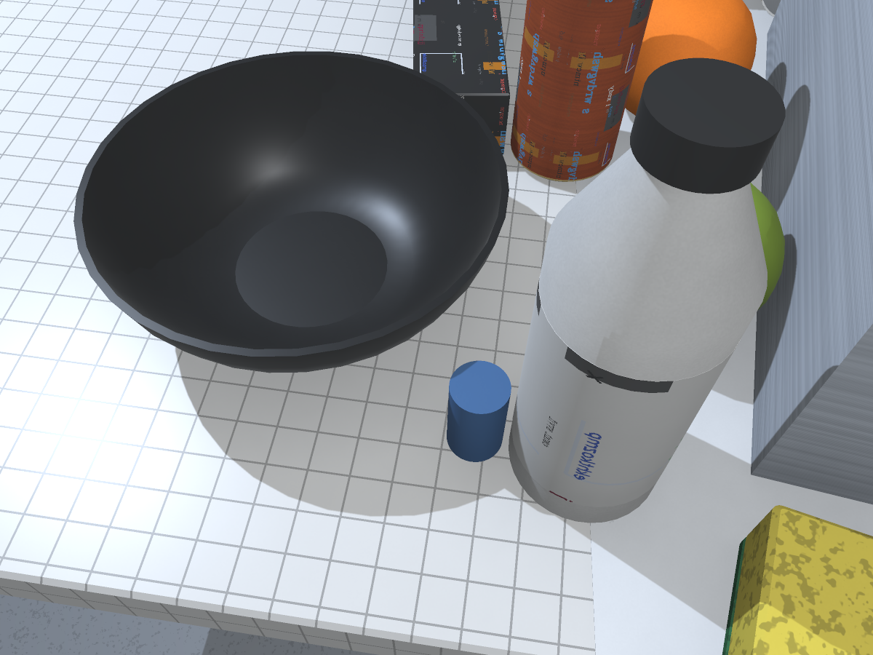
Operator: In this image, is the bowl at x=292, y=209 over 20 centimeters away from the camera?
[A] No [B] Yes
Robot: B
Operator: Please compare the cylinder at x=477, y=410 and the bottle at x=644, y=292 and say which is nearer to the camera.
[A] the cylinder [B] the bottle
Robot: B
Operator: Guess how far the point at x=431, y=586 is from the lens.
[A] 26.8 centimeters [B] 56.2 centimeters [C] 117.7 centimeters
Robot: A
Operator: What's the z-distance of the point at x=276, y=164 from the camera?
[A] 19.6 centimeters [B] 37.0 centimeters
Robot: B
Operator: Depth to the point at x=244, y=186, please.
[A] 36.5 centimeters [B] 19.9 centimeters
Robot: A
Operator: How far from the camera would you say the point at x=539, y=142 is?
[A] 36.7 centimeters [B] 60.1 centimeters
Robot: A
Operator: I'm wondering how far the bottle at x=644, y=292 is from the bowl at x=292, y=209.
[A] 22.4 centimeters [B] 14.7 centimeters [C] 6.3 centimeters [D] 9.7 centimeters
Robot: A
